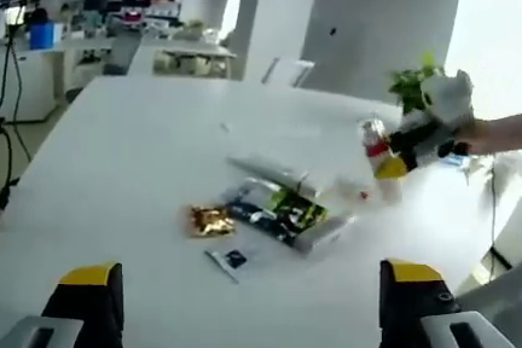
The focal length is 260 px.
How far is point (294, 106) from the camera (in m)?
0.962
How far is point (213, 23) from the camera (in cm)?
578.2
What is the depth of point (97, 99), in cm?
70.6
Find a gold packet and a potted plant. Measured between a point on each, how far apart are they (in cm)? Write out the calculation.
Gold packet: pixel (209, 221), depth: about 34.5 cm
Potted plant: pixel (405, 87), depth: about 93.9 cm
Offset in the image plane: about 85.5 cm
Depth offset = 93.9 - 34.5 = 59.4 cm
Straight-line distance = sqrt(offset in the image plane^2 + depth offset^2) = sqrt(85.5^2 + 59.4^2) = 104.1 cm
